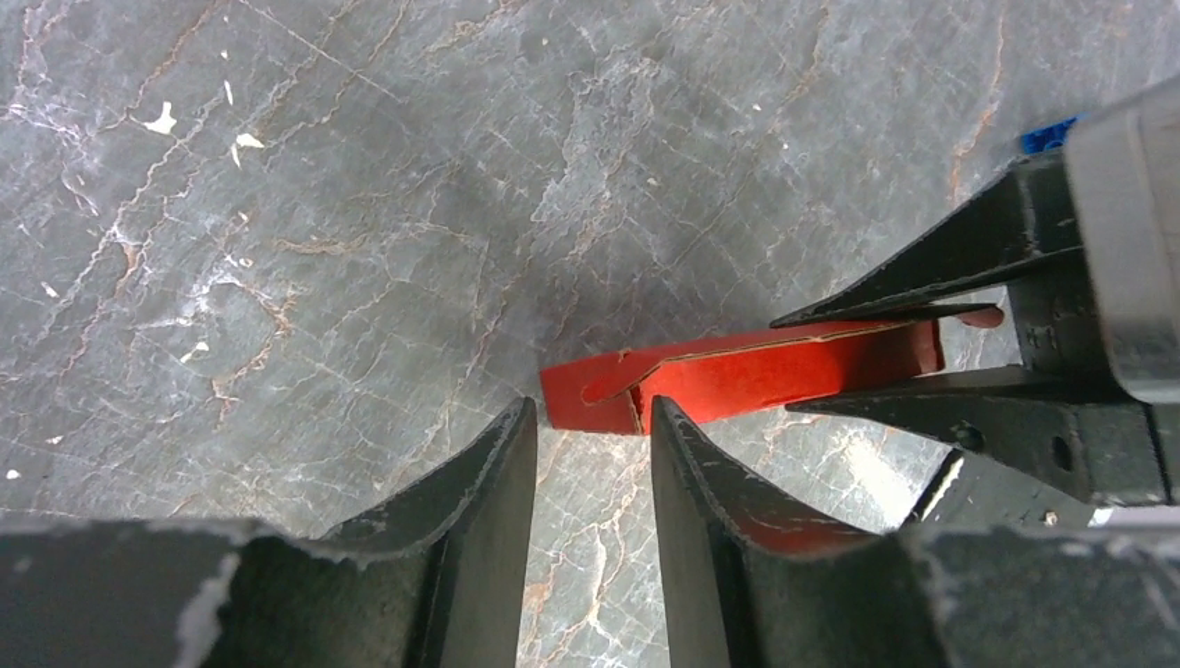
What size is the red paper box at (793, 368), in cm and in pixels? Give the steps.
True size ≈ 14.3 cm
Edges: (547, 405), (939, 347)
Size in pixels = √((939 − 547)² + (405 − 347)²) = 396 px
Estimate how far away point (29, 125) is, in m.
0.184
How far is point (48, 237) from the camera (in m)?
0.184
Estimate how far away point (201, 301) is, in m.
0.199
